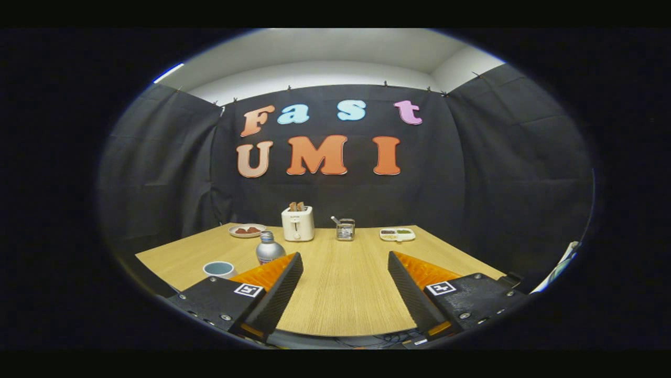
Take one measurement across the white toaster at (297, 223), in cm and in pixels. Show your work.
Physical size ~ 15.0 cm
Opposite edges: (282, 225), (313, 222)
Size in the image = sqrt((313 - 282)**2 + (225 - 222)**2) = 31 px
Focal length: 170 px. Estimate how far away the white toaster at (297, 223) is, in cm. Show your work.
Distance = focal length * physical size / size in the image = 170 * 15.0 / 31 = 82.3 cm
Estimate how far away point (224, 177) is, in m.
1.042
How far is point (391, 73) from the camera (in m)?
1.016
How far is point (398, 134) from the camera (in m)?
0.922
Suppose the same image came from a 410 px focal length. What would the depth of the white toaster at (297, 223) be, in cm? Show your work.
Distance = focal length * physical size / size in the image = 410 * 15.0 / 31 = 198.4 cm
